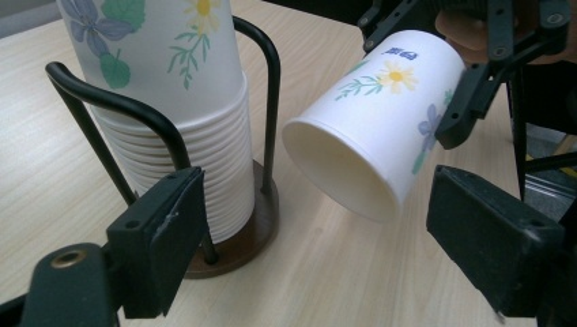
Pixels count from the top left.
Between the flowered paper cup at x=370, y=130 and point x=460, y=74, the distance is 7 centimetres.
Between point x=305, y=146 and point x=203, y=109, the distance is 5 centimetres.
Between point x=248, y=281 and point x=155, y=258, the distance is 14 centimetres.
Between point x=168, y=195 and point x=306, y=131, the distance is 7 centimetres.
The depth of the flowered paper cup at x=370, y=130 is 12 centimetres.
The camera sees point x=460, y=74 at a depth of 15 centimetres.
